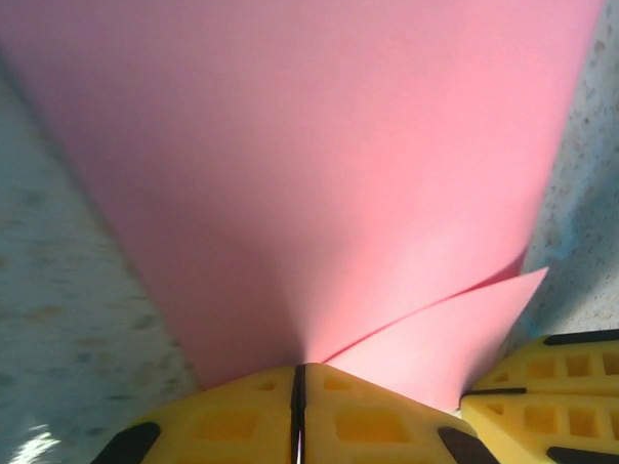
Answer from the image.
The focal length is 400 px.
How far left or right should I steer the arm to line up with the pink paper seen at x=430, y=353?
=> right 4.1 centimetres
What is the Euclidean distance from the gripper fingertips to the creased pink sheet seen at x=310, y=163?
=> 5.3 centimetres
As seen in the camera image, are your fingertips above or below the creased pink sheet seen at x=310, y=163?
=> below
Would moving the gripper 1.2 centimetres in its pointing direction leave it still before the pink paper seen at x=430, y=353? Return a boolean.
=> true
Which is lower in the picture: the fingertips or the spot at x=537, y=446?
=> the spot at x=537, y=446
